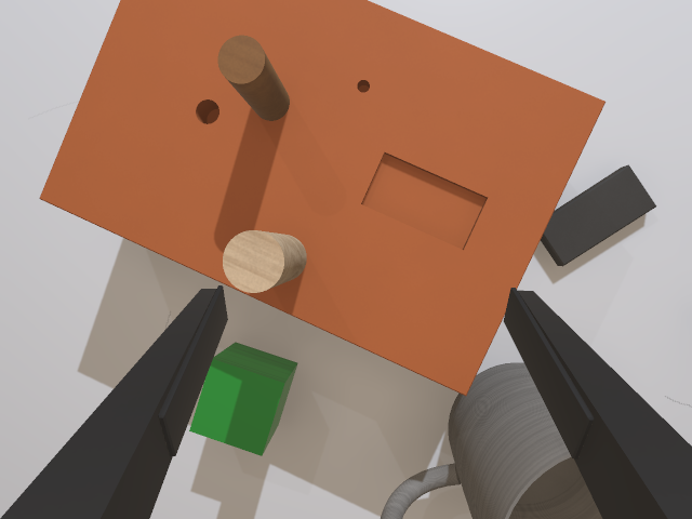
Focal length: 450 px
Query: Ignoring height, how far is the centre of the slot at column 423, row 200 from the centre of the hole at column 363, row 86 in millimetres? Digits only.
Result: 52
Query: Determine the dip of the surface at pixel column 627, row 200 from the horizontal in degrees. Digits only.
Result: 0
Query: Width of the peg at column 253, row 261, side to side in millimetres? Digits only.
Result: 19
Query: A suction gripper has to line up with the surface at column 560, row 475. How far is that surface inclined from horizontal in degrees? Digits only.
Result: 0
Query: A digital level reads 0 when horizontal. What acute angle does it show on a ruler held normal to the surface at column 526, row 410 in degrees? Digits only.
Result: 1
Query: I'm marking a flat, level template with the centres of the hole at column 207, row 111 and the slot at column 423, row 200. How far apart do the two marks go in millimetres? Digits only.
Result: 96
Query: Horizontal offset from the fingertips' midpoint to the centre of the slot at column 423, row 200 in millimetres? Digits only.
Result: 39
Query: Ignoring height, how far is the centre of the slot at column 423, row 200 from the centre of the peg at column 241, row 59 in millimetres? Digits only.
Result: 74
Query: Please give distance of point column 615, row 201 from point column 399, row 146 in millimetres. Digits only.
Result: 136
